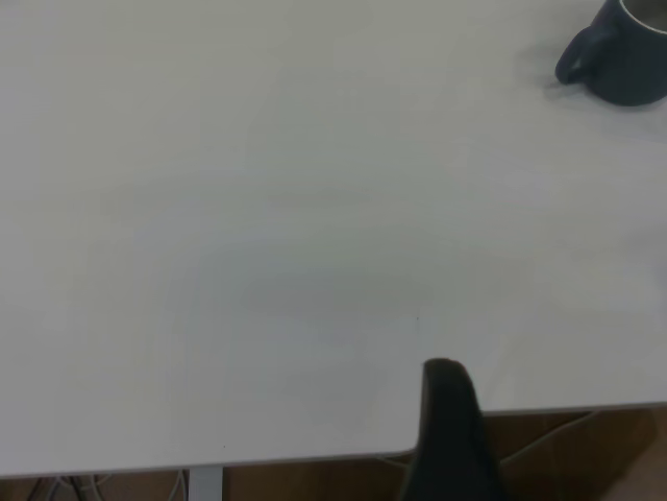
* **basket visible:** false
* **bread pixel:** not in this picture
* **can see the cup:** true
